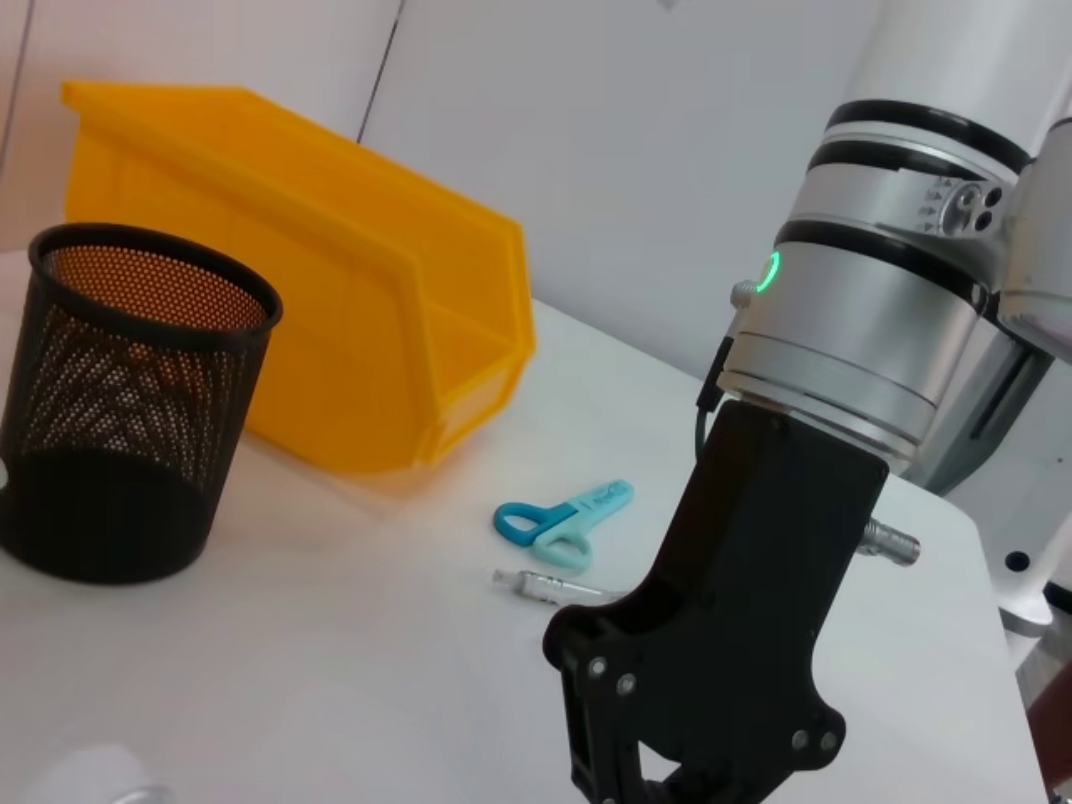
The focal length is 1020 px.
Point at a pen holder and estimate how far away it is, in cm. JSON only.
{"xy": [136, 404], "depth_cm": 33.4}
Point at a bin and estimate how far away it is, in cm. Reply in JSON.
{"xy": [304, 320], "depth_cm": 45.4}
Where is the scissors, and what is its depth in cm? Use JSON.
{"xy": [561, 511], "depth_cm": 52.4}
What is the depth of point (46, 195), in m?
0.563
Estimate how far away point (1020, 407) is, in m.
2.022
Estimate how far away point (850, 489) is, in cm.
26.3
